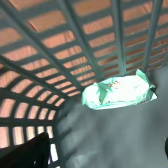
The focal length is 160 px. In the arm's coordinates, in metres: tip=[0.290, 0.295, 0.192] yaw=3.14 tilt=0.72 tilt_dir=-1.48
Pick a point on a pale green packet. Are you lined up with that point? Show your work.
Pale green packet: at (119, 90)
Going straight down, the gripper lands at: (115, 132)
Gap right in the picture ≈ 0.008 m
Gap up in the picture ≈ 0.063 m
Picture right, in the arm's axes = (cos(yaw), sin(yaw)) = (cos(3.14), sin(3.14)) = (-1.000, 0.002)
Picture up, in the arm's axes = (-sin(yaw), cos(yaw)) = (-0.002, -1.000)
Move = gap right × picture right + gap up × picture up = 0.008 × (-1.000, 0.002) + 0.063 × (-0.002, -1.000) = (-0.008, -0.063) m
Target = tip + move = (0.290, 0.295) + (-0.008, -0.063) = (0.282, 0.232) m
Length of the move = √((-0.008)² + (-0.063)²) = 0.064 m
Lined up (within 0.02 m)? 0.064 ≥ 0.02, so no
